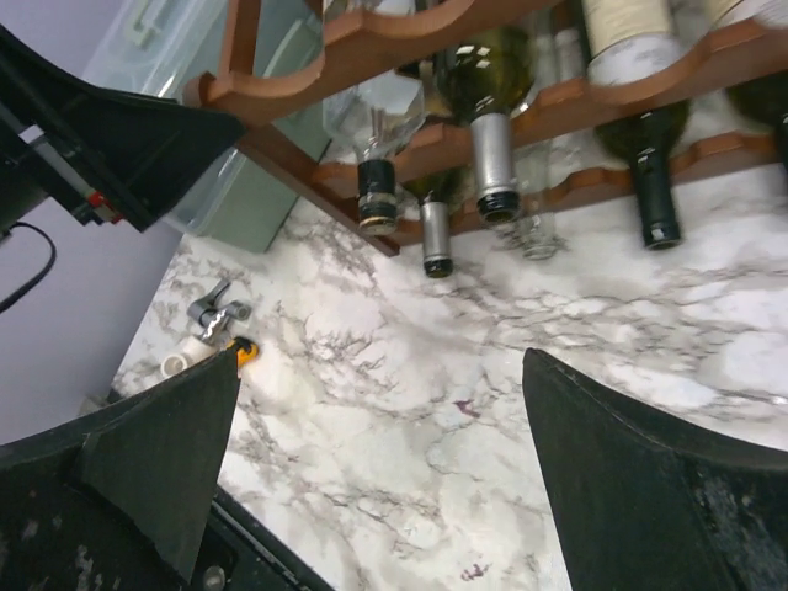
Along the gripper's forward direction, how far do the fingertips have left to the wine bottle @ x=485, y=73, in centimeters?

24.4

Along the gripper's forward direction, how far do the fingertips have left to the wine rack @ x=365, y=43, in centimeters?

19.7

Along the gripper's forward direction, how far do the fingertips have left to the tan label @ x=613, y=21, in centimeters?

33.4

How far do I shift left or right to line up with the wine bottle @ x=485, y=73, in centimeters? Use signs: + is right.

+6.7

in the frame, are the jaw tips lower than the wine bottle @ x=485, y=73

yes

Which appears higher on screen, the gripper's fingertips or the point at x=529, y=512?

the gripper's fingertips

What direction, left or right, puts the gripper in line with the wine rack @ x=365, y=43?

left

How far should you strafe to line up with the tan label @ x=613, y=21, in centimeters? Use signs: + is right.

+18.0

